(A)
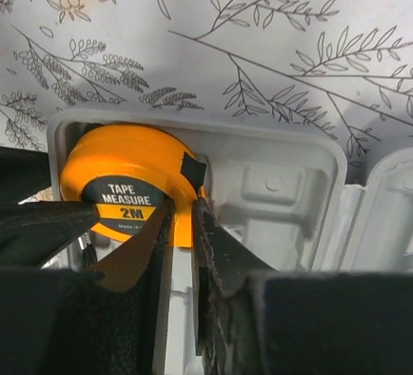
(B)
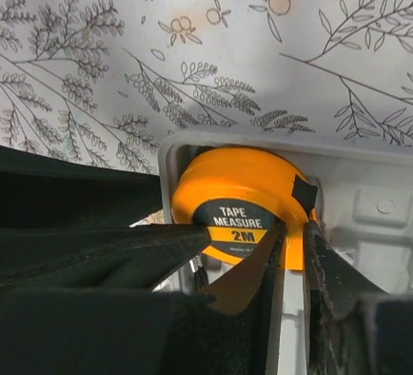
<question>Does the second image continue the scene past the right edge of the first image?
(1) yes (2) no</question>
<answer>(2)</answer>
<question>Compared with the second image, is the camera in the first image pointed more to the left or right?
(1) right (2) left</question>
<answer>(1)</answer>
